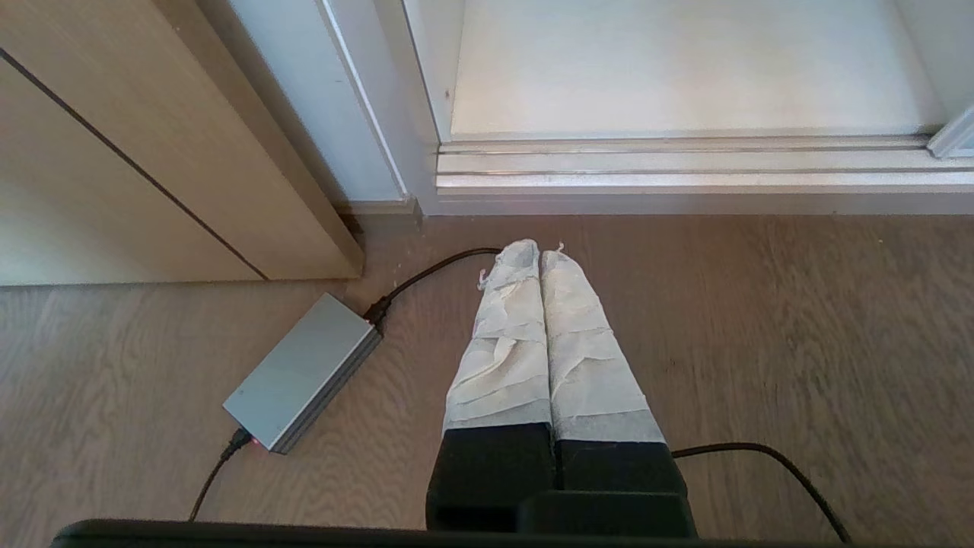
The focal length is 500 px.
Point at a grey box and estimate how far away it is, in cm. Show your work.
Position in the image: (282, 396)
Endpoints: (250, 433), (357, 315)
Apparent size = sqrt((357 - 250)**2 + (433 - 315)**2) = 159 px
Physical size ~ 20.5 cm
Depth = focal length * physical size / apparent size = 500 * 20.5 / 159 = 64.5 cm
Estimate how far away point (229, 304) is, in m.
0.804
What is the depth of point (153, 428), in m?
0.726
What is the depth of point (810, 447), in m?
0.646
